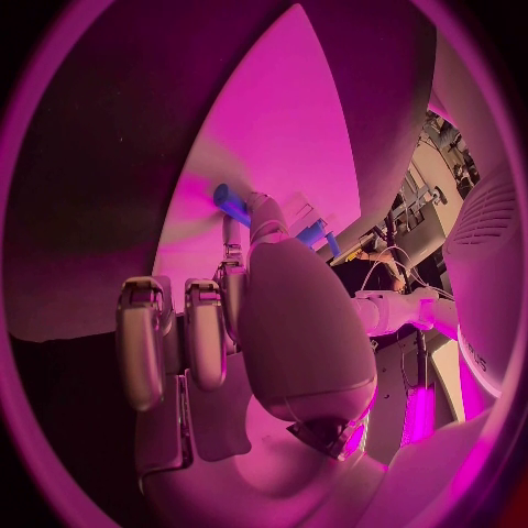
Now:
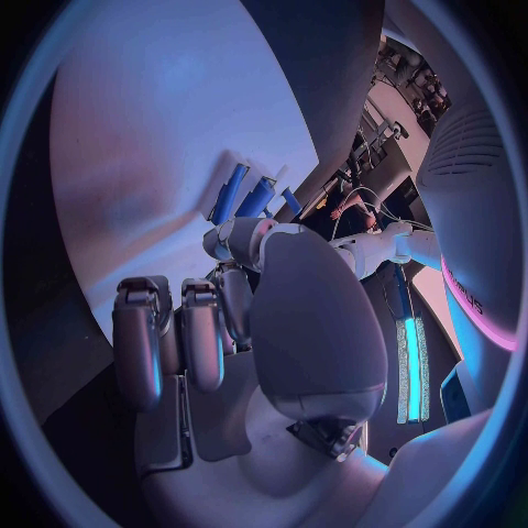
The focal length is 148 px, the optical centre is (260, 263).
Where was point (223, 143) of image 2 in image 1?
[300, 185]
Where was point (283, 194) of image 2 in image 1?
[326, 236]
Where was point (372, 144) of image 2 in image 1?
[411, 206]
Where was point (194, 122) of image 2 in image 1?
[289, 165]
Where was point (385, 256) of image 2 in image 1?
[408, 319]
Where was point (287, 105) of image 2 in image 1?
[347, 167]
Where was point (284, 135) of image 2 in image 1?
[339, 189]
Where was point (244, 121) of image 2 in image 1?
[318, 173]
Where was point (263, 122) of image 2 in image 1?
[329, 177]
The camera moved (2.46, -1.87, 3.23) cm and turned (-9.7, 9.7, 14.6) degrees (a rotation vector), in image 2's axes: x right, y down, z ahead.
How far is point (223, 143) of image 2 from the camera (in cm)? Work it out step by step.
In image 1: (300, 185)
Lens distortion: too large to triangulate
Depth ≈ 9.3 cm
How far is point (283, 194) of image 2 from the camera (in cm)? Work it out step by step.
In image 1: (326, 236)
Lens distortion: too large to triangulate
Depth ≈ 25.1 cm
